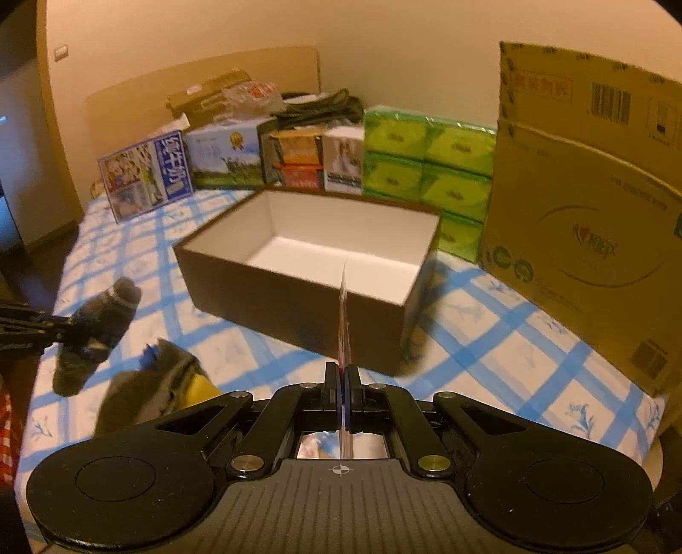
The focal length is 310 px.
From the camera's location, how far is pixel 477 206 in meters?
0.504

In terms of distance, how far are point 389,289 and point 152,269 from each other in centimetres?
48.4

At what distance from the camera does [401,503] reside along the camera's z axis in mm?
46

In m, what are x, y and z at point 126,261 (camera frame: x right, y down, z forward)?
(-0.500, -0.075, 0.626)

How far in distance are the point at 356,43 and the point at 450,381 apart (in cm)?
159.4

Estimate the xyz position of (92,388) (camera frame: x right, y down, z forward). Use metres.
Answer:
(-0.369, 0.141, 0.356)

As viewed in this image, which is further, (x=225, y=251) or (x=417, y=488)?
(x=225, y=251)

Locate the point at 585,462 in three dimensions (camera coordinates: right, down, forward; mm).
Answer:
(53, 36, 46)

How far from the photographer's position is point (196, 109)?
46.41 inches

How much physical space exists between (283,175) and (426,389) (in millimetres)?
687

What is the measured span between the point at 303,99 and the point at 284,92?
0.971 ft

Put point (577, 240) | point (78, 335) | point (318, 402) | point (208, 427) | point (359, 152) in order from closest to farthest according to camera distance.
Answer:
point (208, 427) → point (318, 402) → point (78, 335) → point (577, 240) → point (359, 152)

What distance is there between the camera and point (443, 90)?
0.991 metres

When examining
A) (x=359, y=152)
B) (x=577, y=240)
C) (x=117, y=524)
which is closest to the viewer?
(x=117, y=524)

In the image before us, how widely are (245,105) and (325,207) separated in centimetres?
95.9

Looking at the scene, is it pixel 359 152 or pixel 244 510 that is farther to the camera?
pixel 359 152

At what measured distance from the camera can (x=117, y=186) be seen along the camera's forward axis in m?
0.753

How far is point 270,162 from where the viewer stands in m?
0.875

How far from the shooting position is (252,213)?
0.575m

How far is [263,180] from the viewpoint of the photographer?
2.849 feet

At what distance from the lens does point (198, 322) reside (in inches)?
18.27

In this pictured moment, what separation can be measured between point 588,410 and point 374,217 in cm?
44.6

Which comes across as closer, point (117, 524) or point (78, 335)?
point (117, 524)
